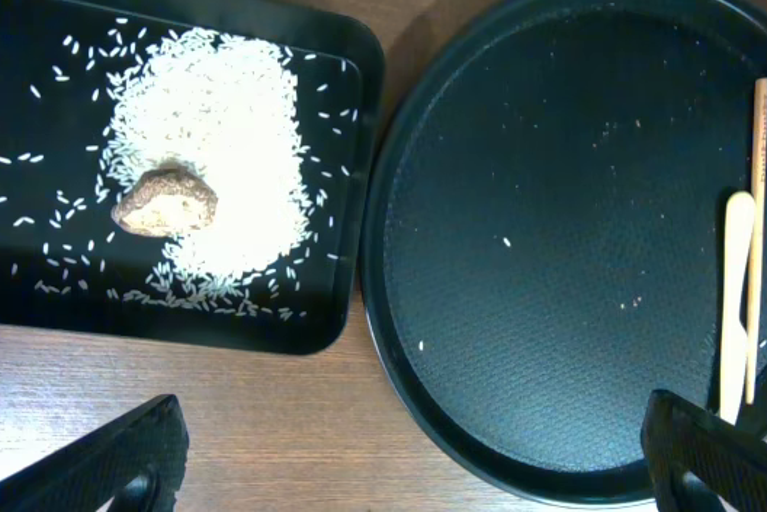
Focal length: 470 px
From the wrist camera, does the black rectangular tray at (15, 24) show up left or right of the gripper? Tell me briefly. I'd say left.
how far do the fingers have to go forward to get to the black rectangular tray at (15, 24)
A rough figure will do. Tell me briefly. About 22 cm.
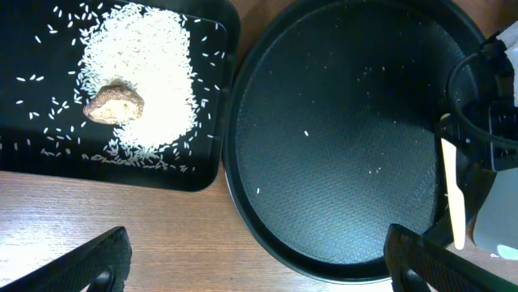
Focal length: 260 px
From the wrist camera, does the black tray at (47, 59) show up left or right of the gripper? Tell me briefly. I'd say left.
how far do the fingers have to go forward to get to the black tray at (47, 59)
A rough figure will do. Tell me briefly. About 20 cm.
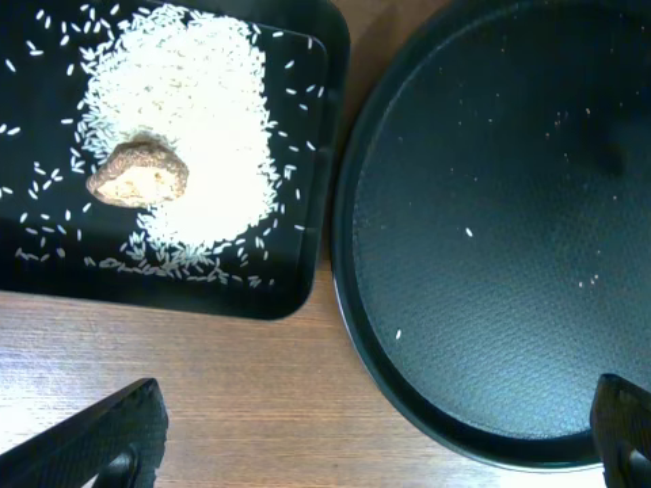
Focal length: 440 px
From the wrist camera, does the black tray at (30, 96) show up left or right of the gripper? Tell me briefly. I'd say left.
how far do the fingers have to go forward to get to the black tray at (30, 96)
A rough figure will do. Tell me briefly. About 20 cm.
